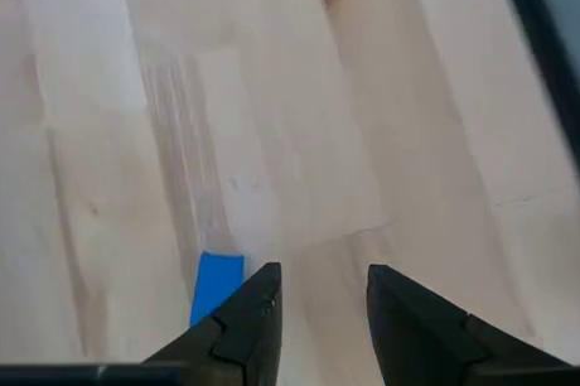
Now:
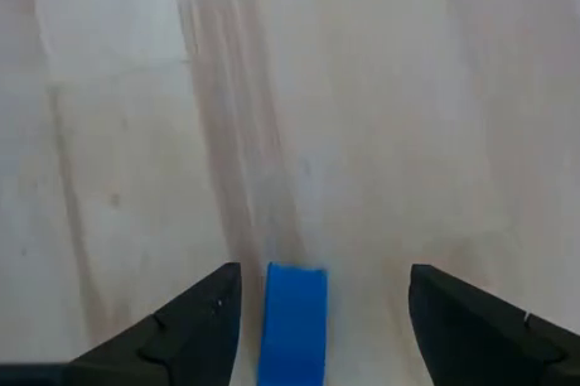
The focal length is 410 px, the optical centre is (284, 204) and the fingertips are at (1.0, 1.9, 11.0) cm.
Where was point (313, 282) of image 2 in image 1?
[235, 264]
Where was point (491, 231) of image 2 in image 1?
[374, 224]
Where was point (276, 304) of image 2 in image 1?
[205, 282]
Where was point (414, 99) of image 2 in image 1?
[316, 132]
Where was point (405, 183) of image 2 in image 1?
[309, 192]
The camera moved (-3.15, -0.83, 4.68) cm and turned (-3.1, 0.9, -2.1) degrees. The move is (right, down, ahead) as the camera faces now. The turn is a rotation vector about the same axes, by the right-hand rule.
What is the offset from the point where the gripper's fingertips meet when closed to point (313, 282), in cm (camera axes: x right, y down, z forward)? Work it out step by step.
Match in image 1: (235, 264)
Lens distortion: small
Corrected for the turn = (235, 264) rotated by (3.1, -0.9, 2.1) degrees = (227, 240)
Parallax in x = 227 - 313 = -86 px
Pixels from centre = 227 - 284 = -57 px
Depth = (focal length · move right - pixels from centre · move ahead) / parallax = (410 · (-3.15) - (-57) · 4.68) / (-86) = (-1291.5 - (-266.76)) / (-86) = -1024.74 / (-86) = 11.9 cm
Right of the camera = (x - centre x) · depth / focal length = (313 - 284) · 11.9 / 410 = 0.8 cm
Down from the camera = (y - centre y) · depth / focal length = (282 - 204) · 11.9 / 410 = 2.3 cm
Offset = (right, down, depth) - fingertips = (0.8, 2.3, 11.9) - (1.0, 1.9, 11.0) = (-0.2, 0.4, 0.9) cm
Between the fingers? maybe
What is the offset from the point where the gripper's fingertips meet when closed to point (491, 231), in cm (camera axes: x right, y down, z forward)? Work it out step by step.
Match in image 1: (374, 224)
Lens distortion: small
Corrected for the turn = (374, 224) rotated by (3.1, -0.9, 2.1) degrees = (367, 205)
Parallax in x = 367 - 491 = -124 px
Pixels from centre = 367 - 284 = 83 px
Depth = (focal length · move right - pixels from centre · move ahead) / parallax = (410 · (-3.15) - 83 · 4.68) / (-124) = (-1291.5 - 388.44) / (-124) = -1679.94 / (-124) = 13.5 cm
Right of the camera = (x - centre x) · depth / focal length = (491 - 284) · 13.5 / 410 = 6.8 cm
Down from the camera = (y - centre y) · depth / focal length = (231 - 204) · 13.5 / 410 = 0.9 cm
Offset = (right, down, depth) - fingertips = (6.8, 0.9, 13.5) - (1.0, 1.9, 11.0) = (5.8, -1.0, 2.5) cm
Between the fingers? no
